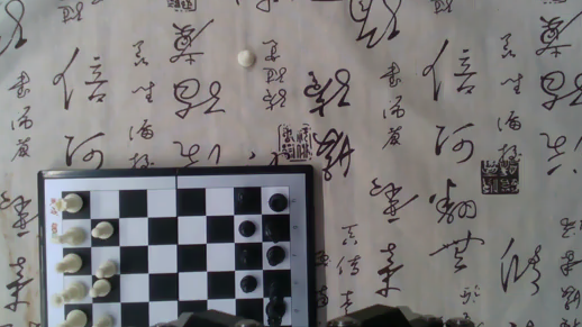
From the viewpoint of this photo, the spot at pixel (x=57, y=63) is 16.7 inches away.
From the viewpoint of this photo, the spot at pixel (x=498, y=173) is 16.5 inches away.
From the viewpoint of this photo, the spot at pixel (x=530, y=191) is 16.5 inches away.
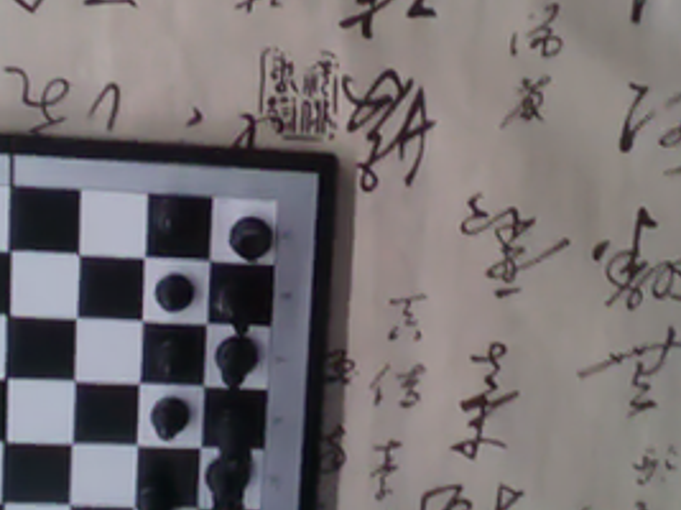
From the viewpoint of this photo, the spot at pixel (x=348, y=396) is 16.4 inches away.
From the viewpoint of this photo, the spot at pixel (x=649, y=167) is 16.3 inches away.
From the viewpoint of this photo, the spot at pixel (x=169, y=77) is 15.5 inches away.
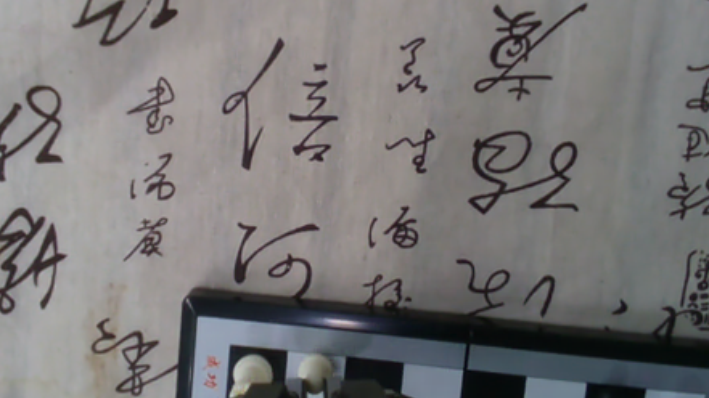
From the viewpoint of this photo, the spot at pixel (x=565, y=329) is 11.2 inches away.
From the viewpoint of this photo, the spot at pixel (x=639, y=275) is 11.3 inches away.
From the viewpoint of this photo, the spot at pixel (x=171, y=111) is 10.9 inches away.
